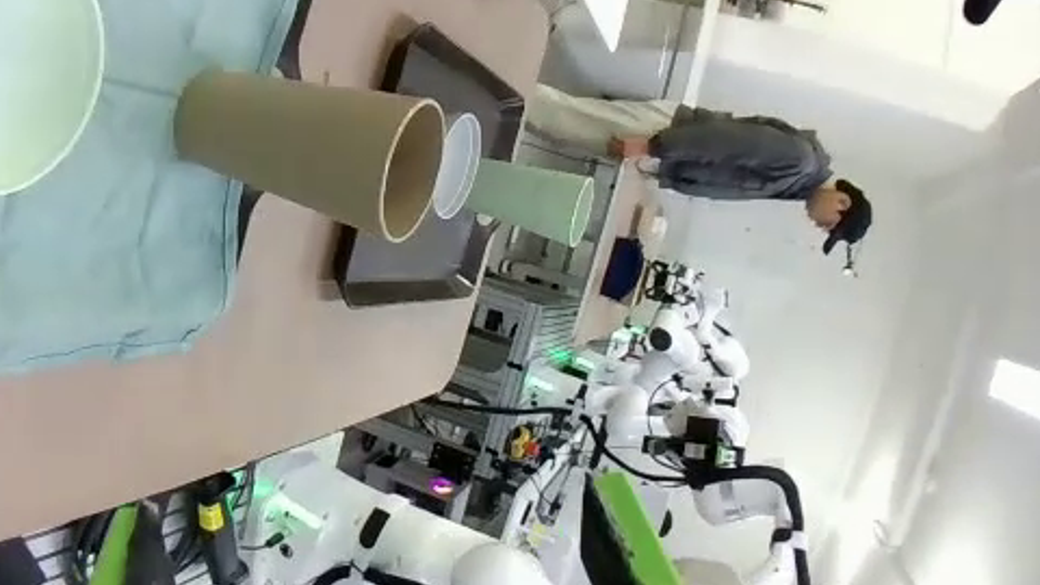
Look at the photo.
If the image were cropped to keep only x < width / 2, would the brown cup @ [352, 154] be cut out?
No
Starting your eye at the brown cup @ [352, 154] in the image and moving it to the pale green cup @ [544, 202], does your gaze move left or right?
Right
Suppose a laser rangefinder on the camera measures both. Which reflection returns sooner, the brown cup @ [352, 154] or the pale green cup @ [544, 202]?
The brown cup
